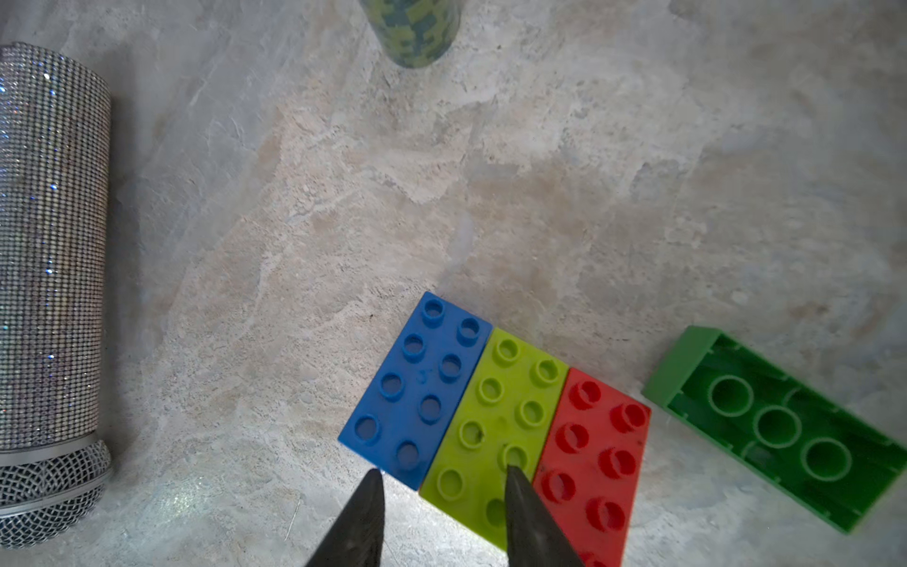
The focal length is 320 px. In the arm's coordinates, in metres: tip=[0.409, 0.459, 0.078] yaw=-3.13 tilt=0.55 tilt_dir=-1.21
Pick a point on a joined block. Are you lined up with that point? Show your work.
Joined block: at (490, 433)
Spot straight below the gripper: (446, 470)
Gap right in the picture ≈ 0.013 m
Gap up in the picture ≈ 0.010 m
Picture right, in the arm's axes = (cos(yaw), sin(yaw)) = (cos(-3.13), sin(-3.13)) = (-1.000, -0.012)
Picture up, in the arm's axes = (-sin(yaw), cos(yaw)) = (0.012, -1.000)
Move = gap right × picture right + gap up × picture up = 0.013 × (-1.000, -0.012) + 0.010 × (0.012, -1.000) = (-0.013, -0.010) m
Goal = tip + move = (0.409, 0.459) + (-0.013, -0.010) = (0.396, 0.449) m
Length of the move = √((-0.013)² + (-0.010)²) = 0.016 m
Lined up (within 0.02 m)? 0.016 < 0.02, so yes
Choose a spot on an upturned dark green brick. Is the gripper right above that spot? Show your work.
Upturned dark green brick: at (775, 428)
Spot straight below the gripper: (446, 470)
Gap right in the picture ≈ 0.103 m
Gap up in the picture ≈ 0.014 m
Picture right, in the arm's axes = (cos(yaw), sin(yaw)) = (cos(-3.13), sin(-3.13)) = (-1.000, -0.012)
Picture up, in the arm's axes = (-sin(yaw), cos(yaw)) = (0.012, -1.000)
Move = gap right × picture right + gap up × picture up = 0.103 × (-1.000, -0.012) + 0.014 × (0.012, -1.000) = (-0.103, -0.015) m
Goal = tip + move = (0.409, 0.459) + (-0.103, -0.015) = (0.306, 0.444) m
Length of the move = √((-0.103)² + (-0.015)²) = 0.104 m
Lined up (within 0.02 m)? 0.104 ≥ 0.02, so no
